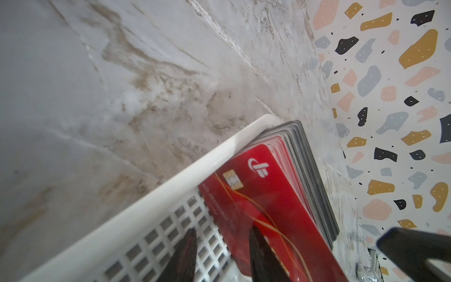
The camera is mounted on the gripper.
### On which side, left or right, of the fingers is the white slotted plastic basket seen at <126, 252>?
Horizontally, the white slotted plastic basket seen at <126, 252> is offset from the gripper to the left.

